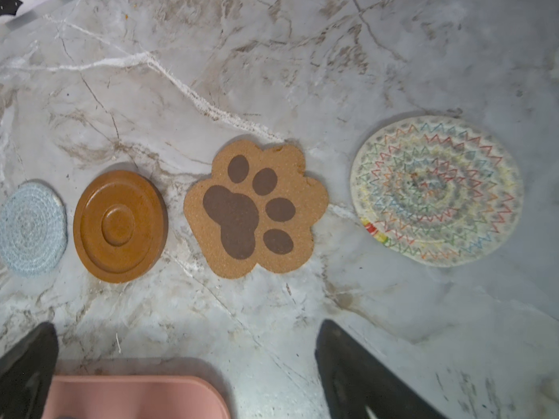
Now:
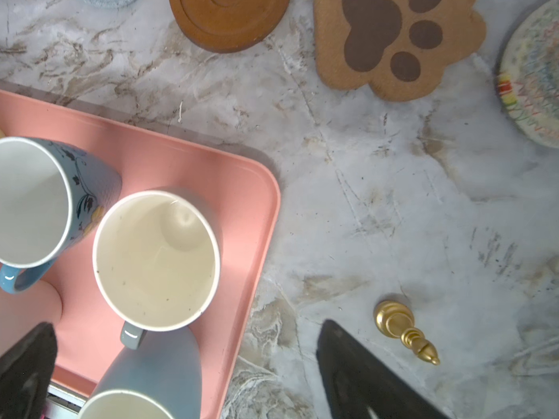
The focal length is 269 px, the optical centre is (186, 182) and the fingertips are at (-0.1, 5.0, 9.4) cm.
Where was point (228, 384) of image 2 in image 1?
out of view
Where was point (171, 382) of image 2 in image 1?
out of view
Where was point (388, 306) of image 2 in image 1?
out of view
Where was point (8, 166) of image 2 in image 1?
out of view
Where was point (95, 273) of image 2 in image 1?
out of view
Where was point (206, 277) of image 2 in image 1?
out of view
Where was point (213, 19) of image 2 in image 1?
[115, 258]
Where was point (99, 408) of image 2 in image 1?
out of view
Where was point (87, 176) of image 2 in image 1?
out of view
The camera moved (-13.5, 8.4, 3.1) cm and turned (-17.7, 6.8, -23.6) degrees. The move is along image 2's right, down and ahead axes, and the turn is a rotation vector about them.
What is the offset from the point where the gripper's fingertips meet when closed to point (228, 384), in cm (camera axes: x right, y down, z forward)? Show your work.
Match in image 1: out of view, so can't triangulate
Depth ≈ 25.2 cm
Right of the camera ≈ 4.0 cm
Down from the camera ≈ 17.8 cm
From the fingertips = (right, down, depth) − fingertips = (4.0, 17.8, 25.2) − (-0.1, 5.0, 9.4) = (4.1, 12.8, 15.8) cm
Would closing now pinch that exact spot? no
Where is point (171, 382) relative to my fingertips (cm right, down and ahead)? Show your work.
Match in image 1: out of view, so can't triangulate
Depth ≈ 18.7 cm
Right of the camera ≈ -1.1 cm
Down from the camera ≈ 13.0 cm
From the fingertips = (right, down, depth) − fingertips = (-1.1, 13.0, 18.7) − (-0.1, 5.0, 9.4) = (-1.0, 8.0, 9.3) cm
Would closing now pinch that exact spot? no
